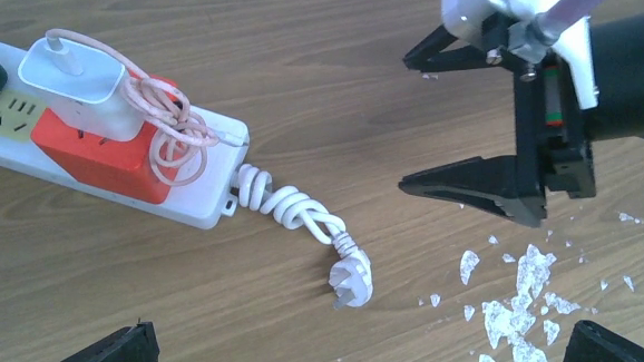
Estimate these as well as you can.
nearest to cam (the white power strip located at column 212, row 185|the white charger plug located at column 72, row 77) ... white charger plug
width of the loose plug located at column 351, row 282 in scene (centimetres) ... 2.9
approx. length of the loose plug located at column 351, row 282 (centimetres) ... 4.9
